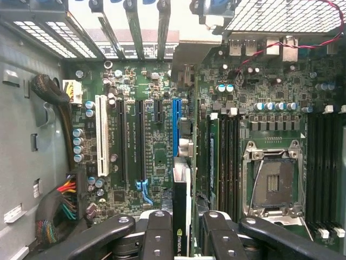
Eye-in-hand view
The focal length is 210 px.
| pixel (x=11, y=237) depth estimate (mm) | 144 |
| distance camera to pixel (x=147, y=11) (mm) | 131 |
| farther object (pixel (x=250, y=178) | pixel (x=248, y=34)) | pixel (x=250, y=178) |
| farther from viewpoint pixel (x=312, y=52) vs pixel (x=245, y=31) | pixel (x=312, y=52) |
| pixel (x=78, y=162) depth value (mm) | 230 |
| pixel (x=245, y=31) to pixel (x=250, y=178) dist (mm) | 162 |
